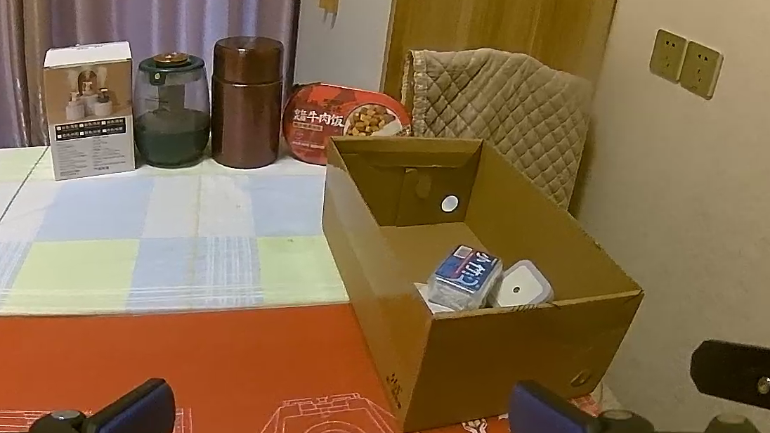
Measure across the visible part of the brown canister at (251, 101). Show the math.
True size ≈ 10.9 cm
Opposite edges: (211, 101), (281, 102)
Size in the image = sqrt((281 - 211)^2 + (102 - 101)^2) = 70 px
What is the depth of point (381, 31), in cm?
90.3
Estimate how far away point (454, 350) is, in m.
0.381
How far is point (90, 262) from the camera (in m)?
0.573
